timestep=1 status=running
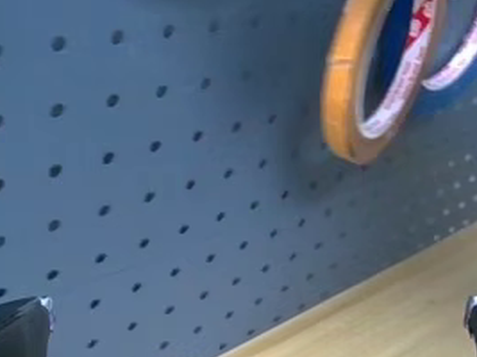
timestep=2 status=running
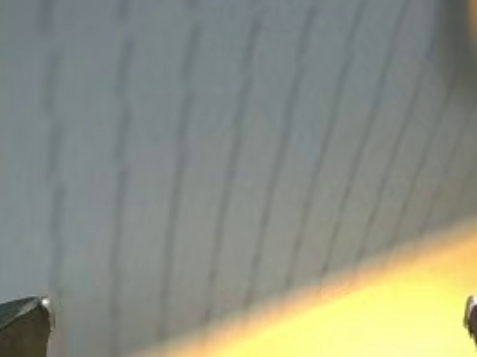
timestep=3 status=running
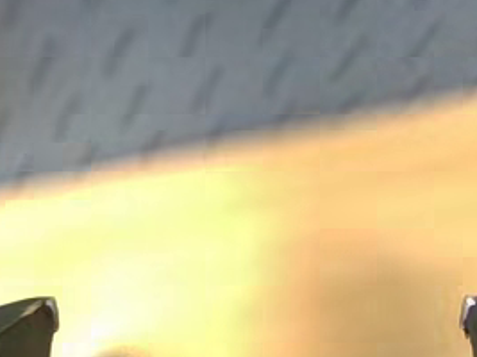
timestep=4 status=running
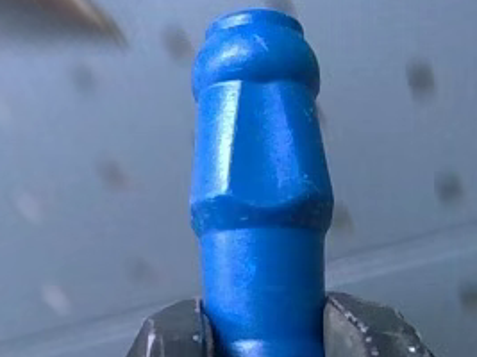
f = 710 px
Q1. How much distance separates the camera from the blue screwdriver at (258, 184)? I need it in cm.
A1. 9.2

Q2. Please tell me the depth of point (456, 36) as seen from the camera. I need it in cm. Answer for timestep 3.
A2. 24.0

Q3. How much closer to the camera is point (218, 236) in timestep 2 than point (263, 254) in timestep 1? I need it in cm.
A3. 8.7

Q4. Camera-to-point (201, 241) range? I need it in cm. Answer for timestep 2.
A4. 29.9

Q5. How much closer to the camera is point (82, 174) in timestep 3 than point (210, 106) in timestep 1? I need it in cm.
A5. 4.1

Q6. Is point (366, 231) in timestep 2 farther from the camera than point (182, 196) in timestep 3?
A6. yep

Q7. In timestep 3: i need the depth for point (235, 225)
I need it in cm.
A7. 24.3

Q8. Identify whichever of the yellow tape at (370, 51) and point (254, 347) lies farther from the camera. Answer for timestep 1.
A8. point (254, 347)

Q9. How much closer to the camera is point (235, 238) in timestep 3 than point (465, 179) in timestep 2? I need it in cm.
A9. 15.5

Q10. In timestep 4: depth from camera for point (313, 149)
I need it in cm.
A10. 9.7

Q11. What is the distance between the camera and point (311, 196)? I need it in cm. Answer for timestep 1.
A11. 40.0

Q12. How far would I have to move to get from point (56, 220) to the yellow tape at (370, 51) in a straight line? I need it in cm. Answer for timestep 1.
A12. 14.9

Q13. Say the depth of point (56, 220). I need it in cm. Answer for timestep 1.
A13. 27.2

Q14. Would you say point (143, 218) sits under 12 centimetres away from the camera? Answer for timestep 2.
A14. nope

